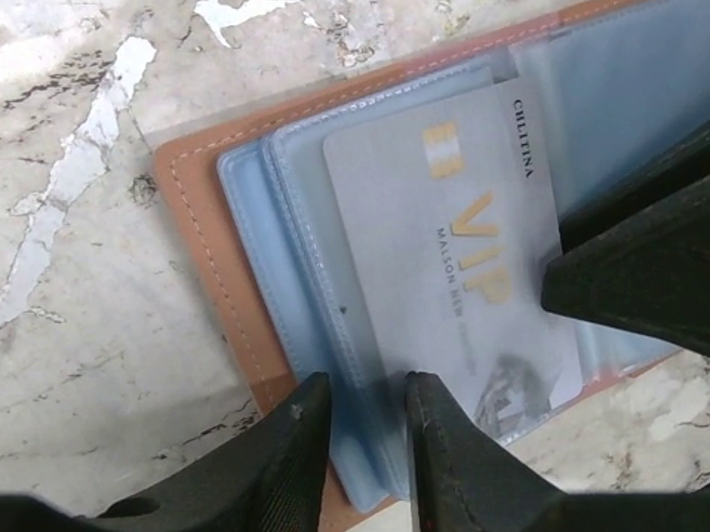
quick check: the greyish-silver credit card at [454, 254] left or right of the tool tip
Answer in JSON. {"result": "right"}
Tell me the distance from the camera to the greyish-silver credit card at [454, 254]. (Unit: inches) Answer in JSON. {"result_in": 5.9}
